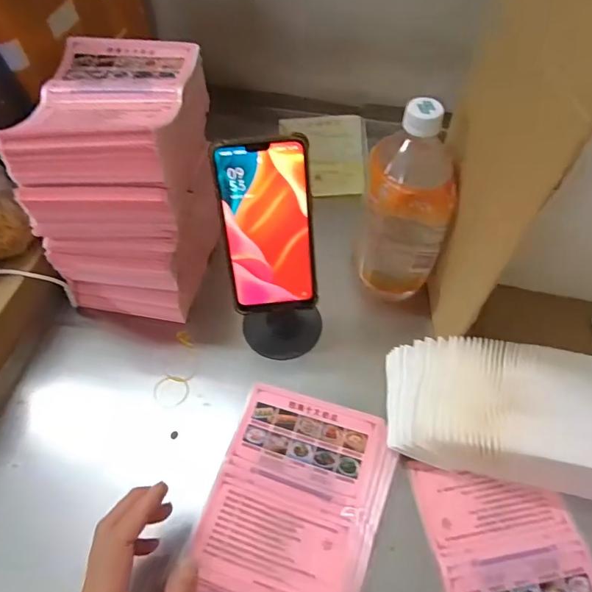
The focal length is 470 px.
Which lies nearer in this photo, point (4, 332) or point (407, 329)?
point (4, 332)

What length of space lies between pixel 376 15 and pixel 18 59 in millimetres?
400

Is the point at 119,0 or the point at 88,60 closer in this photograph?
the point at 88,60

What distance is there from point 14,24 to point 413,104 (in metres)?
0.378

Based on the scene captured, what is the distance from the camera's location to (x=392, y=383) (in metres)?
0.434

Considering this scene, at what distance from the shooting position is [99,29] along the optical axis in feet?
1.827

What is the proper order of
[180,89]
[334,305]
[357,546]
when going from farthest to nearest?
[334,305]
[180,89]
[357,546]

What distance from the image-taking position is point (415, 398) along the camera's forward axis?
0.406 m

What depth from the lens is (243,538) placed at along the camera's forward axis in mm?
369

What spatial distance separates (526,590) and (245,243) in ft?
1.162

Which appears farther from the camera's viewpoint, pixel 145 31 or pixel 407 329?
pixel 145 31

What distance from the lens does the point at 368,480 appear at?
15.53 inches

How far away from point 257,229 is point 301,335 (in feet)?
0.455

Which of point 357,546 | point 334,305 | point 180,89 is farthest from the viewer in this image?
point 334,305

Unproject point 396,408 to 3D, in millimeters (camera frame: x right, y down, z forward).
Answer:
(89, 100, 413)

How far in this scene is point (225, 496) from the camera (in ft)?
1.269

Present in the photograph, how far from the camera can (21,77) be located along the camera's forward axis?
0.466m

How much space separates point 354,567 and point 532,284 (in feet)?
1.213

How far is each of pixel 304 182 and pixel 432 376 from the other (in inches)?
7.85

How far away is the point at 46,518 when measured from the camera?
43.6 centimetres

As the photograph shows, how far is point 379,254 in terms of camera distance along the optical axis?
0.466 metres

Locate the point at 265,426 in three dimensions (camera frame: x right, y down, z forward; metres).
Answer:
(-0.027, 0.118, 0.419)

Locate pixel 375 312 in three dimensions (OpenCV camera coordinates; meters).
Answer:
(0.095, 0.019, 0.560)
